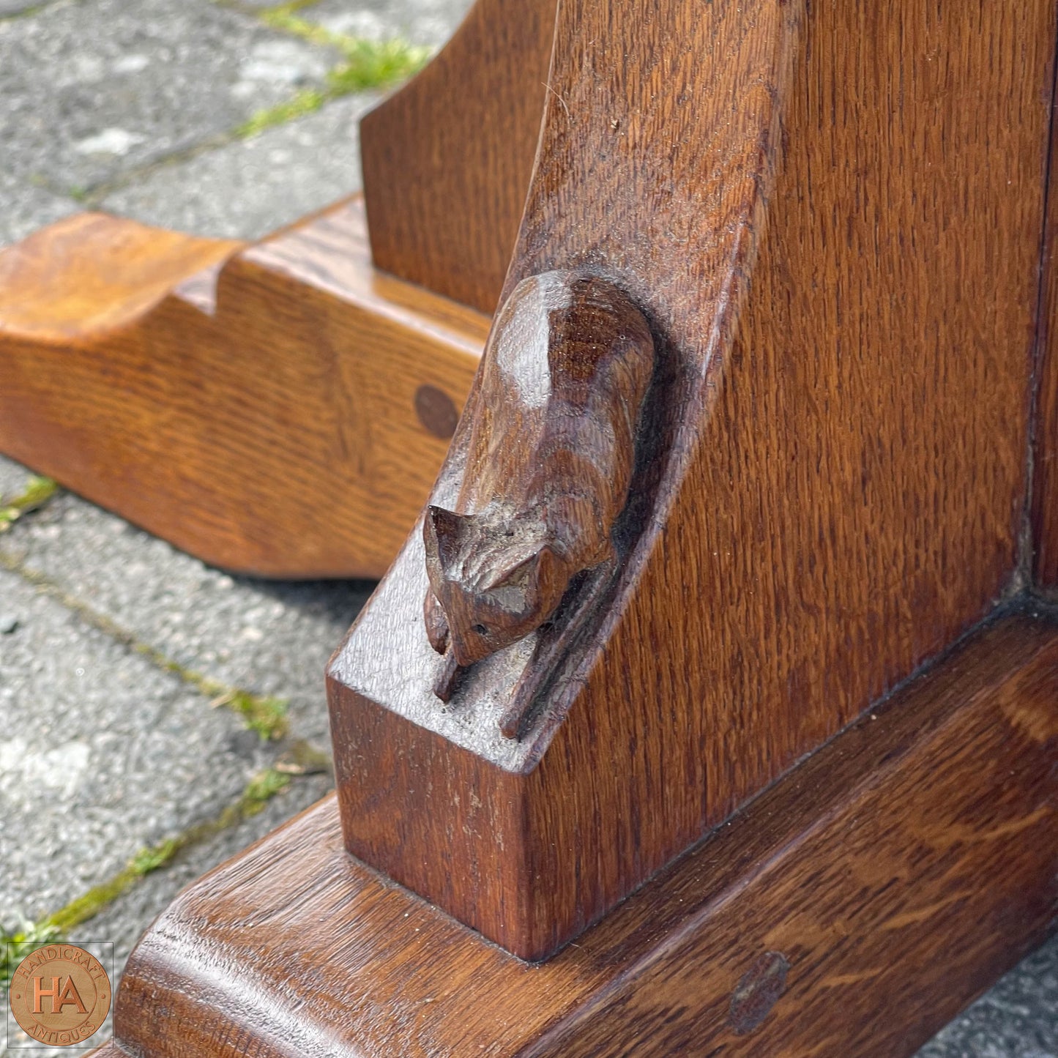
> Width of the carved wooden fox please. Measure in mm. No need to be exact.
43
> Tell me the distance from the camera to the carved wooden fox. Measure in mm. No need to be exact.
629
